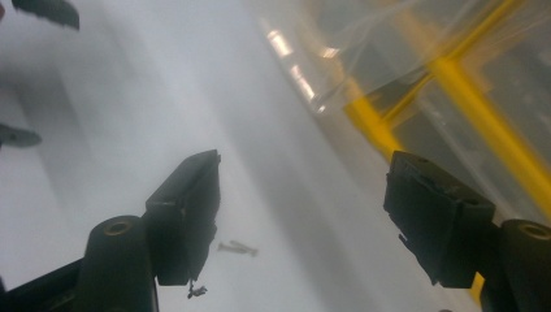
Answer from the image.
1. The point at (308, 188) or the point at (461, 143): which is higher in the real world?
The point at (461, 143)
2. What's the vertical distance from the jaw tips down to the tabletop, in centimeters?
15.2 cm
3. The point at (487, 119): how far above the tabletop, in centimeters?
11.9 cm
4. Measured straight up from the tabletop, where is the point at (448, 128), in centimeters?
9.7 cm
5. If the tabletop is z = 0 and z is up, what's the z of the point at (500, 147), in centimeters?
11.4 cm
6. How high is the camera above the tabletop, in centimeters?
26.0 cm
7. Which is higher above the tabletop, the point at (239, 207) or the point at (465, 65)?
The point at (465, 65)
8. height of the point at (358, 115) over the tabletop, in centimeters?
2.0 cm
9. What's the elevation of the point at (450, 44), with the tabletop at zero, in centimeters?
12.9 cm
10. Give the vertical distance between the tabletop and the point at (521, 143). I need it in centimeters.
12.1 cm
